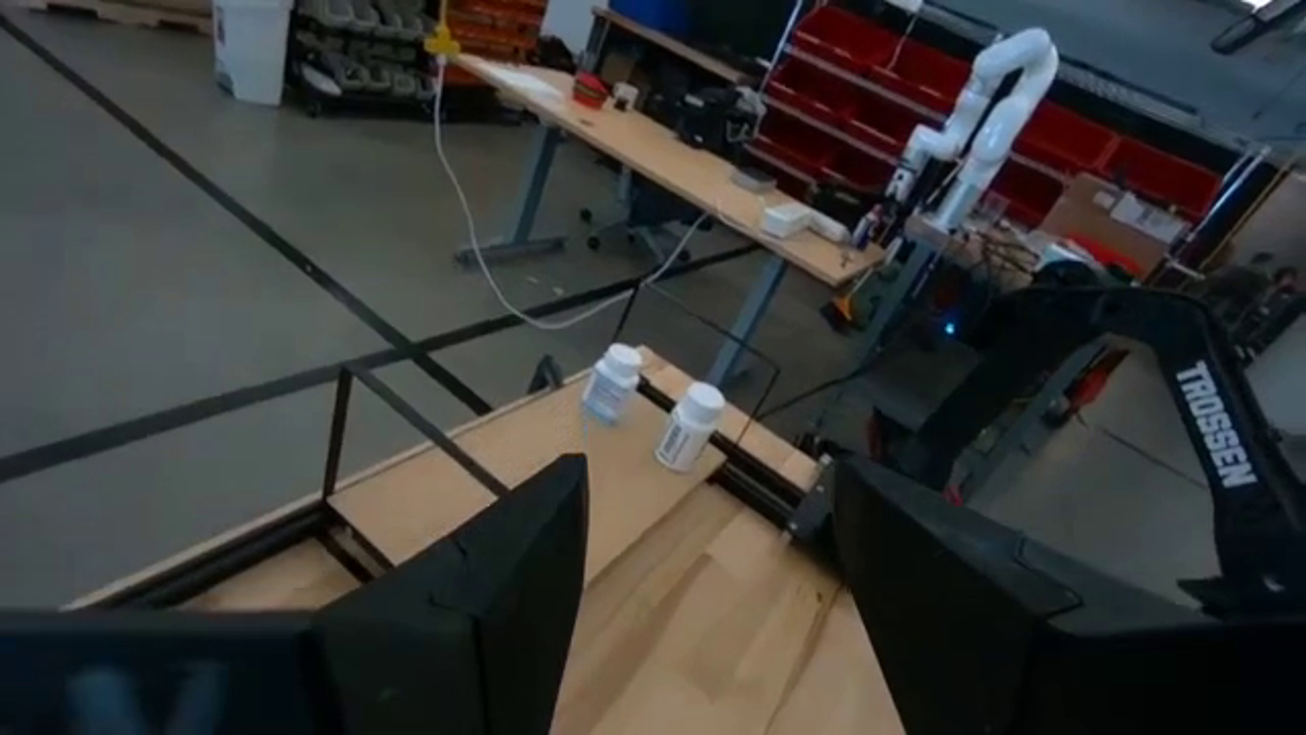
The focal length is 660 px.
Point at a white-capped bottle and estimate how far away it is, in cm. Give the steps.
Pixel: (696, 415)
Endpoints: (667, 466), (712, 387)
Apparent size = √((712 − 667)² + (466 − 387)²) = 91 px
Real size ≈ 10.2 cm
Depth = focal length × real size ÷ apparent size = 660 × 10.2 ÷ 91 = 74.0 cm
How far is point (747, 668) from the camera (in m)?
0.612
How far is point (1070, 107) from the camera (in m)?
4.371
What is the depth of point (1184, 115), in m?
4.091
